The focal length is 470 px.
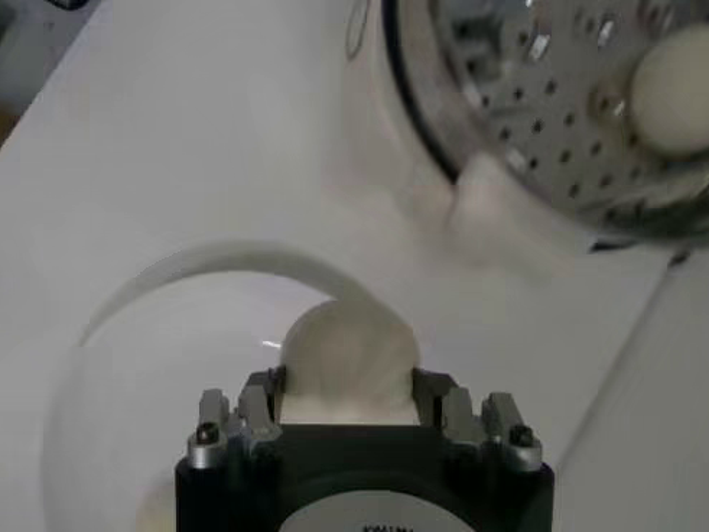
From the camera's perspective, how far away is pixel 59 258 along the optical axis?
1.240 ft

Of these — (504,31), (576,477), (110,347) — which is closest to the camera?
(504,31)

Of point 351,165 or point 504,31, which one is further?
point 351,165

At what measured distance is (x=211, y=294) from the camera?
38.9 centimetres

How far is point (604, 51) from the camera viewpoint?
32.7 centimetres

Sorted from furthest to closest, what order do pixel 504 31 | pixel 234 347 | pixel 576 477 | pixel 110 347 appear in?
1. pixel 576 477
2. pixel 234 347
3. pixel 110 347
4. pixel 504 31

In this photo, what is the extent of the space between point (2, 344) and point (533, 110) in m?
0.443

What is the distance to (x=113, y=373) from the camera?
379mm

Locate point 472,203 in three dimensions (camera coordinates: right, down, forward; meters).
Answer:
(0.062, -0.033, 0.256)

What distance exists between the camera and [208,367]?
0.407 metres

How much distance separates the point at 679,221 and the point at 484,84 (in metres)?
0.150

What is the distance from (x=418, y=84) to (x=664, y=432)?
47.5 centimetres

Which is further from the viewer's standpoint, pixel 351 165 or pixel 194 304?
pixel 351 165

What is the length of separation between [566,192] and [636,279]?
25.6cm

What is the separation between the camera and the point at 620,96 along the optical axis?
332 mm

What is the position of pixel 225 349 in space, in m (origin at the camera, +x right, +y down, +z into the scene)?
(-0.114, 0.073, 0.409)

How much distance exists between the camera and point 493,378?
483mm

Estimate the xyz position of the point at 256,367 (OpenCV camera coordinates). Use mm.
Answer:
(-88, 91, 418)

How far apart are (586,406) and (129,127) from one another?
52.5cm

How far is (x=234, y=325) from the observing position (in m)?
0.406

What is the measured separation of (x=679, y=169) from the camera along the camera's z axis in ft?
1.135

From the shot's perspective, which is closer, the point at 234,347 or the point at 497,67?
the point at 497,67

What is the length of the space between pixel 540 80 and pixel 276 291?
252mm
